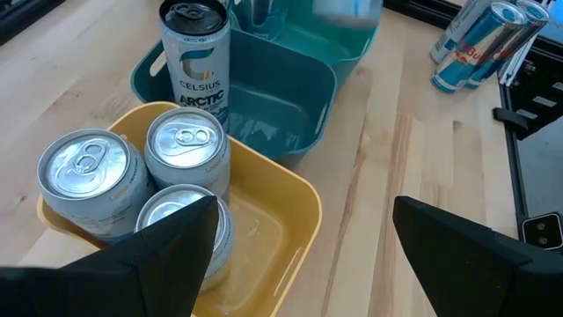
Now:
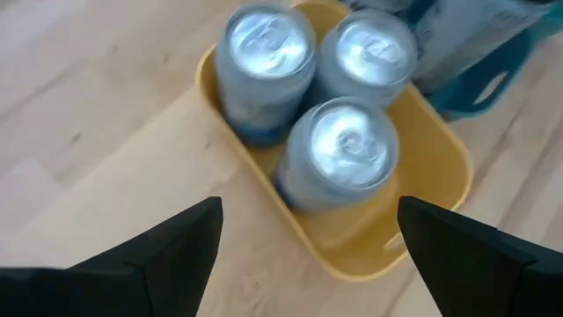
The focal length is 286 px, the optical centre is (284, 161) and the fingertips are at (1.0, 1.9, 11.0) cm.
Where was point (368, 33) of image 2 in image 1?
[175, 128]
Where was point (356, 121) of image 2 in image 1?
[184, 202]
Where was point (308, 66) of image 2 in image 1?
[130, 171]
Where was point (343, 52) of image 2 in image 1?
[158, 149]
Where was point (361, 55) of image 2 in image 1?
[175, 147]
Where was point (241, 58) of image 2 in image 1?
[62, 189]
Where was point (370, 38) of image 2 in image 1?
[179, 130]
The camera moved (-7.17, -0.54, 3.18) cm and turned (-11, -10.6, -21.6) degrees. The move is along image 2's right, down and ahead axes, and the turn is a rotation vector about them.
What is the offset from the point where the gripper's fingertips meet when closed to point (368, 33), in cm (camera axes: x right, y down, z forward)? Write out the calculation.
Match in image 1: (175, 128)
Lens distortion: small
Corrected for the turn = (175, 128) rotated by (11, 10.6, 21.6) degrees = (257, 46)
Parallax in x = 257 − 368 = -111 px
Pixels from centre = 257 − 284 = -27 px
Depth = (focal length × move right − pixels from centre × move ahead) ÷ parallax = (286 × (-7.17) − (-27) × 3.18) ÷ (-111) = (-2050.62 − (-85.86)) ÷ (-111) = -1964.76 ÷ (-111) = 17.7 cm
Right of the camera = (x − centre x) × depth ÷ focal length = (368 − 284) × 17.7 ÷ 286 = 5.2 cm
Down from the camera = (y − centre y) × depth ÷ focal length = (33 − 161) × 17.7 ÷ 286 = -7.9 cm
From the fingertips = (right, down, depth) − fingertips = (5.2, -7.9, 17.7) − (1.0, 1.9, 11.0) = (4.2, -9.8, 6.7) cm
Would closing now pinch that exact spot? no
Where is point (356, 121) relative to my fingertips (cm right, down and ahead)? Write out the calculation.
Match in image 1: (184, 202)
Lens distortion: small
Corrected for the turn = (184, 202) rotated by (11, 10.6, 21.6) degrees = (242, 119)
Parallax in x = 242 − 356 = -114 px
Pixels from centre = 242 − 284 = -42 px
Depth = (focal length × move right − pixels from centre × move ahead) ÷ parallax = (286 × (-7.17) − (-42) × 3.18) ÷ (-114) = (-2050.62 − (-133.56)) ÷ (-114) = -1917.06 ÷ (-114) = 16.8 cm
Right of the camera = (x − centre x) × depth ÷ focal length = (356 − 284) × 16.8 ÷ 286 = 4.2 cm
Down from the camera = (y − centre y) × depth ÷ focal length = (121 − 161) × 16.8 ÷ 286 = -2.3 cm
From the fingertips = (right, down, depth) − fingertips = (4.2, -2.3, 16.8) − (1.0, 1.9, 11.0) = (3.2, -4.2, 5.8) cm
Would closing now pinch that exact spot? no
